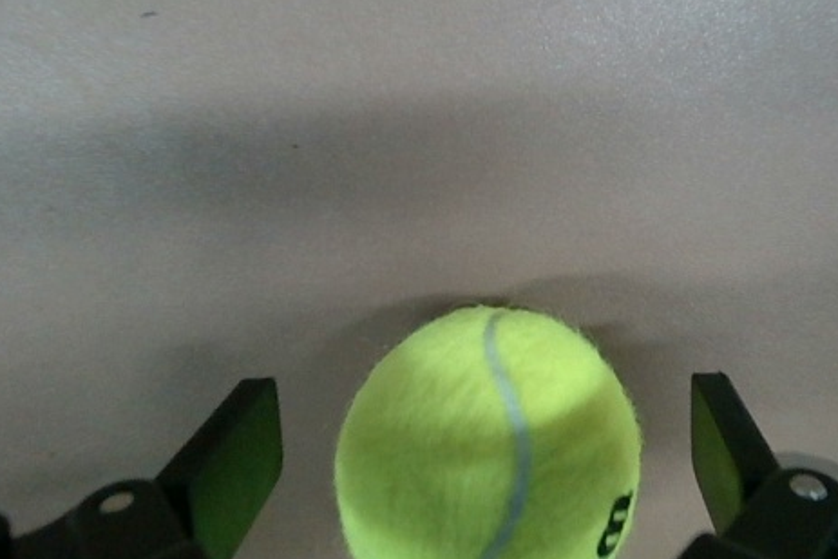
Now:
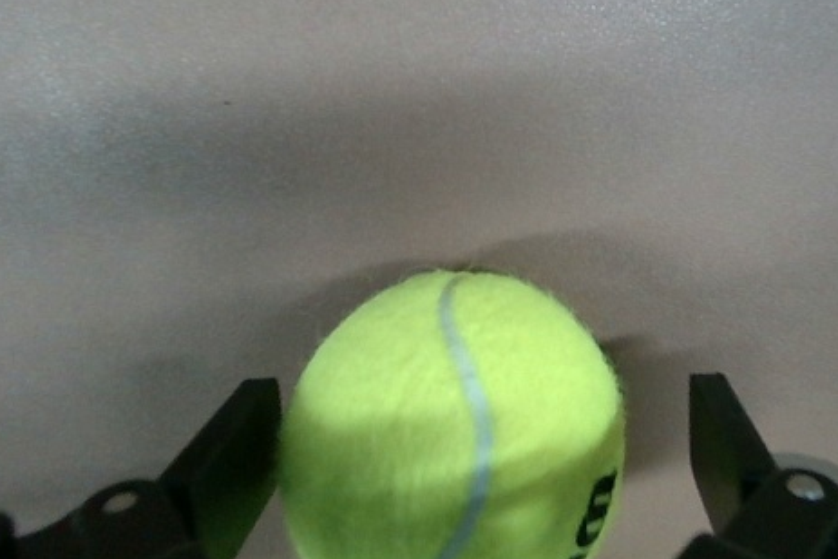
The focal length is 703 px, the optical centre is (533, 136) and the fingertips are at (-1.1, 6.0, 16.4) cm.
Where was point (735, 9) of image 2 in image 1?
[744, 48]
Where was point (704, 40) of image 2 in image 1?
[712, 74]
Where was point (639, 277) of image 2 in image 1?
[641, 283]
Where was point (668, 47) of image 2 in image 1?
[677, 78]
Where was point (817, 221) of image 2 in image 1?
[817, 239]
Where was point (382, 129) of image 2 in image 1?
[410, 148]
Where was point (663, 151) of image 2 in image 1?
[669, 170]
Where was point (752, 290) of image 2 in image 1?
[752, 300]
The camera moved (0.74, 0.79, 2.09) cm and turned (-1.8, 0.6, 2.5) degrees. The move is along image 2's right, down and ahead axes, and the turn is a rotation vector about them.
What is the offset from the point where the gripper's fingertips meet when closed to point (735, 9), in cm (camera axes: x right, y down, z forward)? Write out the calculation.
Match in image 1: (744, 48)
Lens distortion: small
Corrected for the turn = (744, 48) rotated by (1.8, -0.6, -2.5) degrees = (732, 17)
Shift in y = 17 - 9 = 8 px, too small to triangulate
Depth by eye: about 16.3 cm
Right of the camera = (x - centre x) * depth / focal length = (735 - 533) * 16.3 / 703 = 4.7 cm
Down from the camera = (y - centre y) * depth / focal length = (9 - 136) * 16.3 / 703 = -2.9 cm
From the fingertips = (right, down, depth) - fingertips = (4.7, -2.9, 16.3) - (-1.1, 6.0, 16.4) = (5.8, -8.9, -0.1) cm
Between the fingers? no
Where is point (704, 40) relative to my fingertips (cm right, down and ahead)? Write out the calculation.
Match in image 1: (712, 74)
Lens distortion: small
Corrected for the turn = (712, 74) rotated by (1.8, -0.6, -2.5) degrees = (701, 44)
Shift in y = 44 - 40 = 4 px, too small to triangulate
Depth by eye: about 16.3 cm
Right of the camera = (x - centre x) * depth / focal length = (704 - 533) * 16.3 / 703 = 4.0 cm
Down from the camera = (y - centre y) * depth / focal length = (40 - 136) * 16.3 / 703 = -2.2 cm
From the fingertips = (right, down, depth) - fingertips = (4.0, -2.2, 16.3) - (-1.1, 6.0, 16.4) = (5.1, -8.2, -0.1) cm
Between the fingers? no
